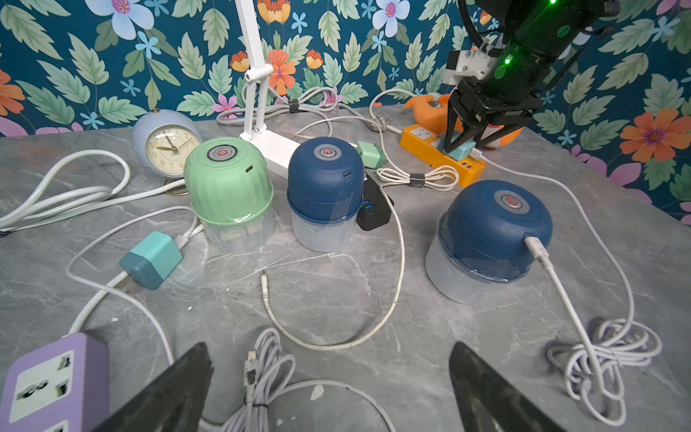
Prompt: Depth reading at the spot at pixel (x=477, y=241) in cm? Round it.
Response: Around 22 centimetres.

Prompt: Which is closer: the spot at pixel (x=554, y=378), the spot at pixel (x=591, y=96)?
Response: The spot at pixel (x=554, y=378).

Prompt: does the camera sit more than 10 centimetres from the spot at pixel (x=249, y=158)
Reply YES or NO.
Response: YES.

